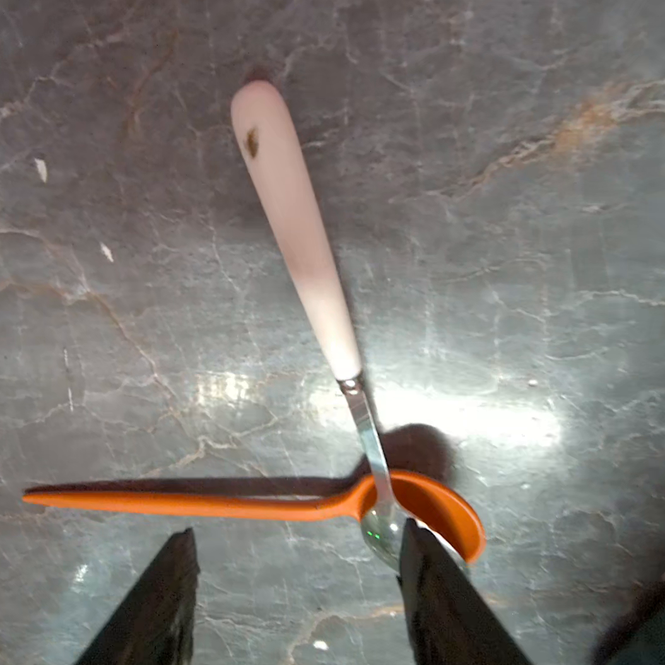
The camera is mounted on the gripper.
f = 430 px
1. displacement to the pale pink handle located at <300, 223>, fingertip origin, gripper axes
In gripper coordinates, the offset from the fingertips to the pale pink handle located at <300, 223> is 0.0 cm left, 5.5 cm up and 5.4 cm forward.
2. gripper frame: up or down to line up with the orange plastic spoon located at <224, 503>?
To aim directly at the orange plastic spoon located at <224, 503>, the end effector must shift, in its own frame, down.
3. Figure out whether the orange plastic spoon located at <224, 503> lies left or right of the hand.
Relative to the end effector, the orange plastic spoon located at <224, 503> falls on the left.
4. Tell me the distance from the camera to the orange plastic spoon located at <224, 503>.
From the lens, the orange plastic spoon located at <224, 503> is about 16.4 cm away.
